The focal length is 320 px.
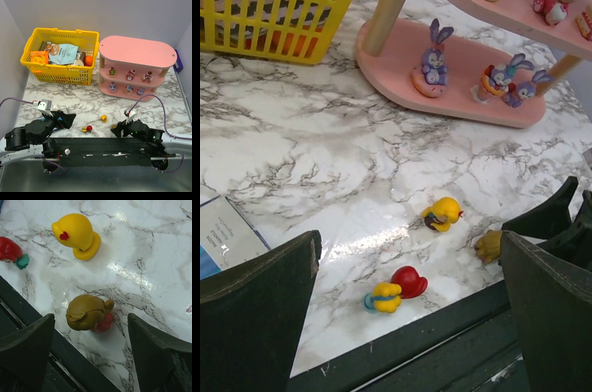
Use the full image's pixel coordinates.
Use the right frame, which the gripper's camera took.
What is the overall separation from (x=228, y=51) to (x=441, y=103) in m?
0.29

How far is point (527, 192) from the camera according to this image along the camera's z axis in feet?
1.78

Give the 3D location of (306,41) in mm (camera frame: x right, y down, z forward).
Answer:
(-111, -192, 409)

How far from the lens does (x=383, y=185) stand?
431 millimetres

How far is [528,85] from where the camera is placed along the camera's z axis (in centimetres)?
53.3

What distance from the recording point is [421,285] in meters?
0.34

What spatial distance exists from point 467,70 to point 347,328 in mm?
463

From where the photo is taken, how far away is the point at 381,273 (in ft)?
1.25

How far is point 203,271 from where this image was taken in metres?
0.29

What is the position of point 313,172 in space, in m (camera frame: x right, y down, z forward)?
(-0.100, -0.029, 0.399)

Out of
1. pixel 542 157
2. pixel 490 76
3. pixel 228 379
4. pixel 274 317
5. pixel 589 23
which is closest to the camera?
pixel 228 379

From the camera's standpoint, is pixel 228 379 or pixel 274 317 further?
pixel 274 317

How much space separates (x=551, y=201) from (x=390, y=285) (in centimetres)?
25.0

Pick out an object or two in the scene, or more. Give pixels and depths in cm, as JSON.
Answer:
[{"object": "pink shelf", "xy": [396, 61], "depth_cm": 49.5}]

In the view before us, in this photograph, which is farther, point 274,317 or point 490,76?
point 490,76

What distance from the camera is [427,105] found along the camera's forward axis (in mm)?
487

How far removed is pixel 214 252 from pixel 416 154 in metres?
0.29

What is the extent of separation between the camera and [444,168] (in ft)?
1.60
